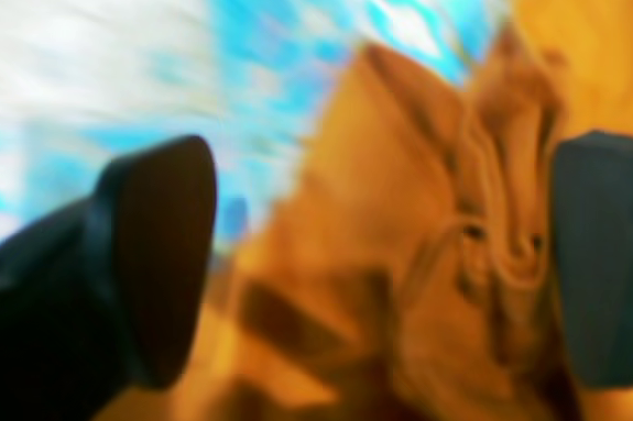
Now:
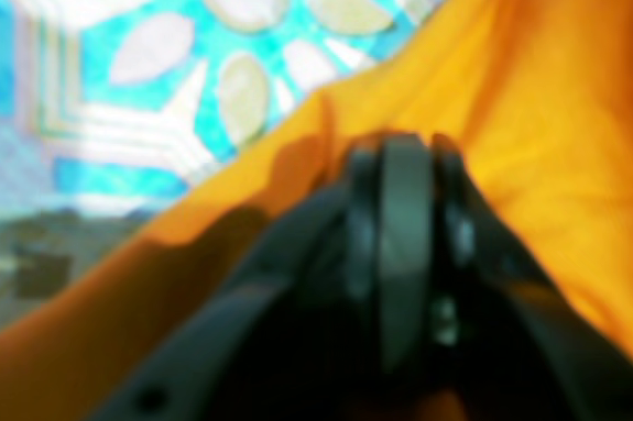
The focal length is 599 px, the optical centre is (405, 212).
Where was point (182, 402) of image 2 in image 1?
on the gripper
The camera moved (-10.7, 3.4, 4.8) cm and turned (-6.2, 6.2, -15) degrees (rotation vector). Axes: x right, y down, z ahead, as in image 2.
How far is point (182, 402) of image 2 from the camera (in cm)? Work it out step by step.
In image 1: it moves with the camera, so can't triangulate
Depth by eye ≈ 6.3 cm
